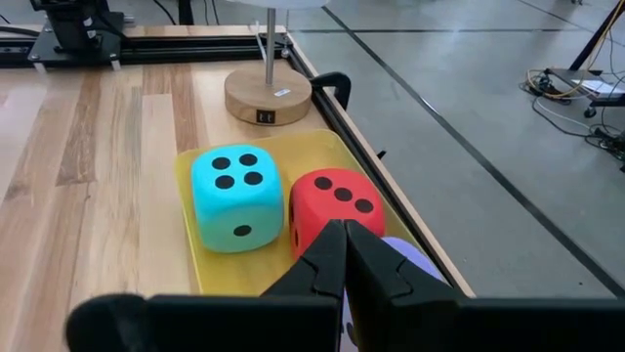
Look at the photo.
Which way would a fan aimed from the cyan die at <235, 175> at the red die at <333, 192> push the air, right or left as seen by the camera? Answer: right
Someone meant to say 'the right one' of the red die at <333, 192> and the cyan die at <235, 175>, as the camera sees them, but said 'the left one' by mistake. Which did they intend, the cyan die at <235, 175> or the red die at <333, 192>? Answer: the red die
